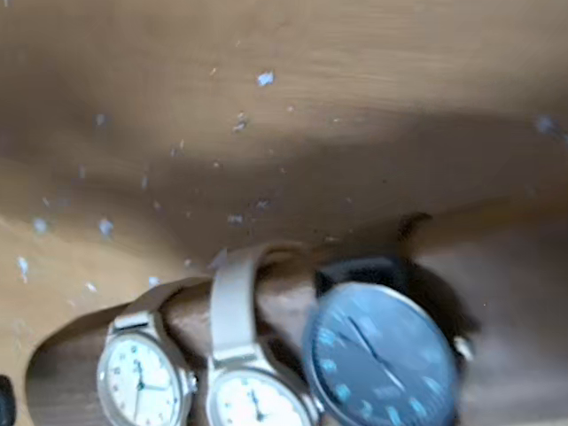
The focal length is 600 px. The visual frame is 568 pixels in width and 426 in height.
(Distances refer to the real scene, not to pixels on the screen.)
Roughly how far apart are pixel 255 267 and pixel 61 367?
86mm

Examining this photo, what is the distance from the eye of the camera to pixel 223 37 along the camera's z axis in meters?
0.275

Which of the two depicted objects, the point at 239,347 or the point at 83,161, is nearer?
the point at 239,347

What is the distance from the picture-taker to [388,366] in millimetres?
152

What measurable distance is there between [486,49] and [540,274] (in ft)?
0.361

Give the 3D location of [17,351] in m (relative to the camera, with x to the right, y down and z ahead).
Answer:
(-0.155, 0.073, 0.348)

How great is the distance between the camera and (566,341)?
0.457 ft

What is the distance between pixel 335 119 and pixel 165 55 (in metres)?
0.098

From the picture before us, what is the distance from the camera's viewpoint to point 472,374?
0.150 meters

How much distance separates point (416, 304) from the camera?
14.7 cm

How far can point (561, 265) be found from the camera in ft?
0.449

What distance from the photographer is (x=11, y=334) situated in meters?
0.350

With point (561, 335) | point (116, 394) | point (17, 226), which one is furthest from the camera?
point (17, 226)

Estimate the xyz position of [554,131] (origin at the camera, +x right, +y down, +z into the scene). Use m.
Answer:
(0.096, -0.028, 0.213)

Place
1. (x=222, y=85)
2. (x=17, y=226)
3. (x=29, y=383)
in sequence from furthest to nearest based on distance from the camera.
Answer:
(x=17, y=226)
(x=222, y=85)
(x=29, y=383)

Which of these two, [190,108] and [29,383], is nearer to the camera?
[29,383]

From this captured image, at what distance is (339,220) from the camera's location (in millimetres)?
252

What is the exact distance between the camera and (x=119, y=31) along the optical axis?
0.997ft

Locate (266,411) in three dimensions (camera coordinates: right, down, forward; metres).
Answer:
(-0.005, 0.050, 0.171)

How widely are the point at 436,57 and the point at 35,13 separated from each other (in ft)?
0.773

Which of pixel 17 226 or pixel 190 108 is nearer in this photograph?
pixel 190 108

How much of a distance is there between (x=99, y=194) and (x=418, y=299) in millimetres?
213

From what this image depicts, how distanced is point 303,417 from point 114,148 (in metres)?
0.189
